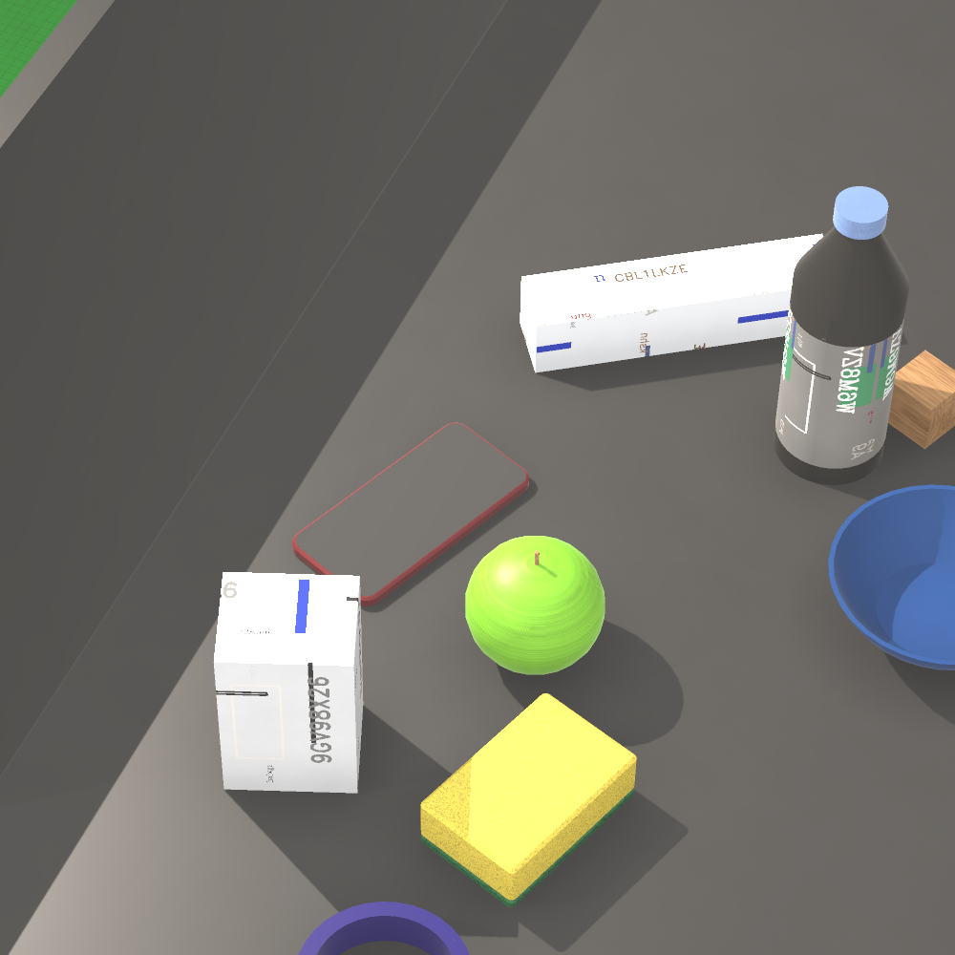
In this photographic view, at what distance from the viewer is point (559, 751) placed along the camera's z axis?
5.793 ft

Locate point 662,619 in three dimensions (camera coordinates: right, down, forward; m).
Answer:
(0.107, 0.082, 1.873)

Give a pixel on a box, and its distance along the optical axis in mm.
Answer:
(289, 682), 1714 mm

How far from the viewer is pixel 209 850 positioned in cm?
176.2

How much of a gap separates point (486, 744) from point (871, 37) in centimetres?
68.5

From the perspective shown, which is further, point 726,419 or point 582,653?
point 726,419

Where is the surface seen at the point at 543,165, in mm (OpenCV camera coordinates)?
(44, -206, 2126)

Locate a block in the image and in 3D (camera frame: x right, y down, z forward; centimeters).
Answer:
(923, 399), at (26.9, -4.7, 194.3)

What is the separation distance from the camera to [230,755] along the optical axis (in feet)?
5.790

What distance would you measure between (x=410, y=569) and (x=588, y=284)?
23.1 centimetres

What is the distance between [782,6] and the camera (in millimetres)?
2235

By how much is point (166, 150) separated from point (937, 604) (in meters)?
0.562

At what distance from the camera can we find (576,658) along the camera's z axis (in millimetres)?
1819

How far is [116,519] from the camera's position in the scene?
7.046 feet

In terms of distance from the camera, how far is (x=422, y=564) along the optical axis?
1892mm

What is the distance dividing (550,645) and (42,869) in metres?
0.306

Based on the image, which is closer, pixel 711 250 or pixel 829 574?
pixel 829 574

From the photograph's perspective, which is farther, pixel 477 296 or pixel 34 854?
pixel 477 296

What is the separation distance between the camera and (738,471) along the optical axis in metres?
1.950
